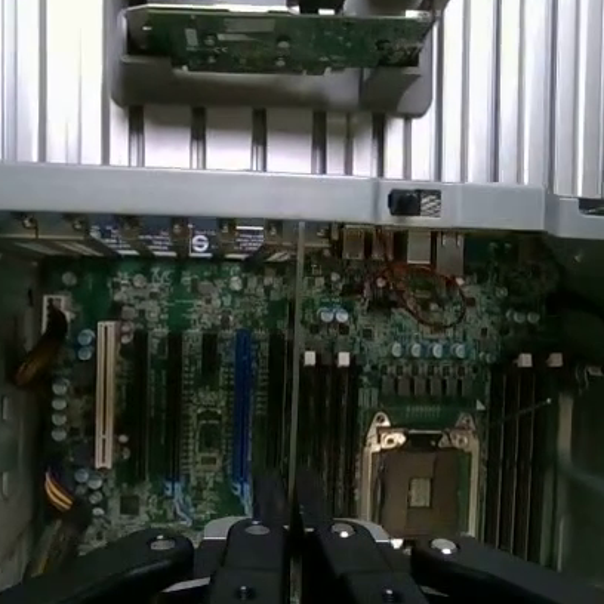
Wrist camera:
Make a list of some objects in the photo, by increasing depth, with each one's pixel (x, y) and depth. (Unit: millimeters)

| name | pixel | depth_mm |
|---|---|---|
| green circuit board | [212, 40] | 318 |
| green circuit board | [209, 350] | 352 |

